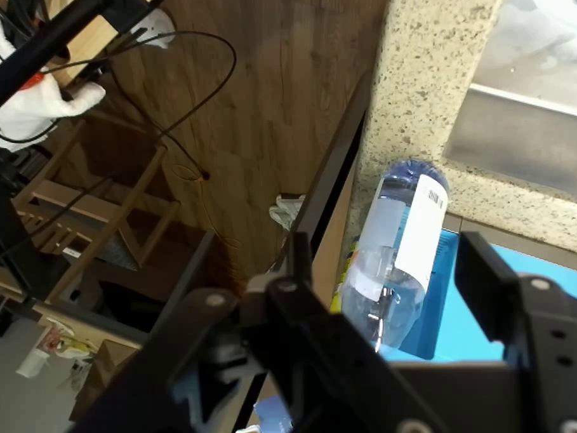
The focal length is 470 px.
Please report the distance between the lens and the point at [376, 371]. 8.4 cm
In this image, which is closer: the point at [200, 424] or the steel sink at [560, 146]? the point at [200, 424]
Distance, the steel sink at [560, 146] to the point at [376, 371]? 57.4 cm
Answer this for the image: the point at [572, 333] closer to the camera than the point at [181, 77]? yes
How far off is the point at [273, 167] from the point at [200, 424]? 201.7 cm
